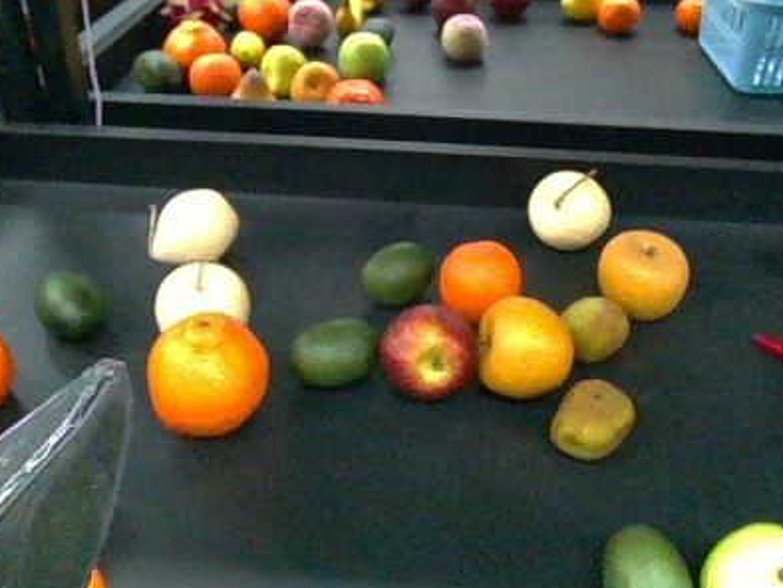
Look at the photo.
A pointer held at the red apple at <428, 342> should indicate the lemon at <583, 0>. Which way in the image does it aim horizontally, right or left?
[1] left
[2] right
[2] right

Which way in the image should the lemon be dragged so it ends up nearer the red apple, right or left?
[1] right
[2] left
[2] left

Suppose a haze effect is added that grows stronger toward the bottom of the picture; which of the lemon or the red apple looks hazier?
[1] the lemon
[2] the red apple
[2] the red apple

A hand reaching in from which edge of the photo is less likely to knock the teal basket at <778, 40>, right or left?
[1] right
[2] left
[2] left

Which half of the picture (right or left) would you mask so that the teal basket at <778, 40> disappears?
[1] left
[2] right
[2] right

